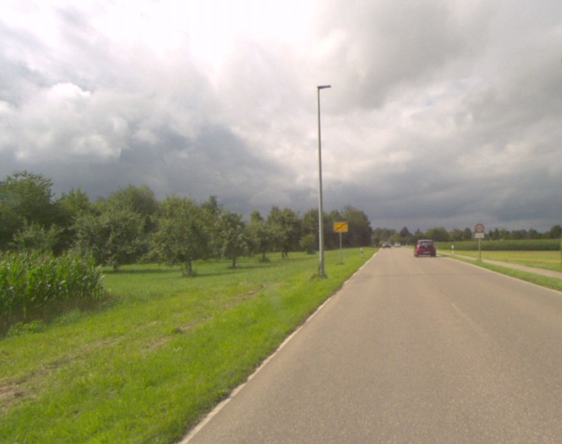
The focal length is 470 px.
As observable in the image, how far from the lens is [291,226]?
62041 millimetres

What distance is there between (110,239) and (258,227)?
38.8 feet

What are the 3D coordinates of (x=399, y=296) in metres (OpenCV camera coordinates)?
(3.44, 2.10, 12.73)

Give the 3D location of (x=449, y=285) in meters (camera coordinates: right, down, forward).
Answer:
(5.76, 2.13, 14.82)

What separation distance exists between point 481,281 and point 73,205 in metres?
60.9

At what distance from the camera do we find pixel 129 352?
29.5 feet

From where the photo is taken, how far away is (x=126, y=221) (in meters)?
43.9

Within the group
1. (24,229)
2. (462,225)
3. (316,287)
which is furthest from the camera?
(24,229)

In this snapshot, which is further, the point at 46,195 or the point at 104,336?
the point at 46,195

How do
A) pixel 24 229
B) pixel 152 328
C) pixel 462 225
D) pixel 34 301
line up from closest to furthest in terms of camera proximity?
pixel 152 328 < pixel 34 301 < pixel 462 225 < pixel 24 229

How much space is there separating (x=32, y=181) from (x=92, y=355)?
5719 cm

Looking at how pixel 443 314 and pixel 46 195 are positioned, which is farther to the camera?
pixel 46 195

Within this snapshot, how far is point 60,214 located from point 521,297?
60.7m

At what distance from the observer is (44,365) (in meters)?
8.41

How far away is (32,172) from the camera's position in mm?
61479

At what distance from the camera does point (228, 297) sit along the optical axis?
16062 mm

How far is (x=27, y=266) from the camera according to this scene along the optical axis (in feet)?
49.5

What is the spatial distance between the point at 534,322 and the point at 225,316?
7399 millimetres

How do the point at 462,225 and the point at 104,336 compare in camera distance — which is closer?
the point at 104,336

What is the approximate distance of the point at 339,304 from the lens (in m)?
12.0

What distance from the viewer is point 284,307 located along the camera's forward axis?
1249cm

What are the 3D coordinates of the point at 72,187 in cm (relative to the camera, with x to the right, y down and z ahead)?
(-2567, -422, 6965)

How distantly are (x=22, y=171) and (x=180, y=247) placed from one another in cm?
3595
